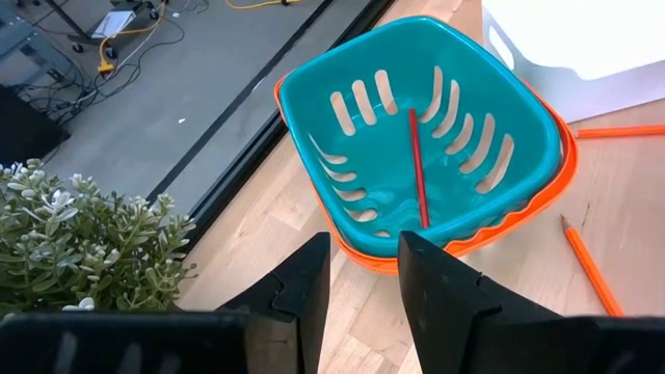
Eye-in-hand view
1. If the red pencil at 411,110 were stacked directly on top of the orange pencil at 601,287, which way would the red pencil at 411,110 have to shift sideways in the image: right or left?
right
2. Suppose the orange pencil at 601,287 and the red pencil at 411,110 trade spots. Would the orange pencil at 601,287 then be the one farther right in the image?
no
3. If someone wrongly assumed the orange pencil at 601,287 and the red pencil at 411,110 were equally far from the camera, would they underestimate or overestimate how big the red pencil at 411,110 is compared with the orange pencil at 601,287?
underestimate
4. Does the red pencil at 411,110 miss out on being the more distant of it and the orange pencil at 601,287 from the lens?
no
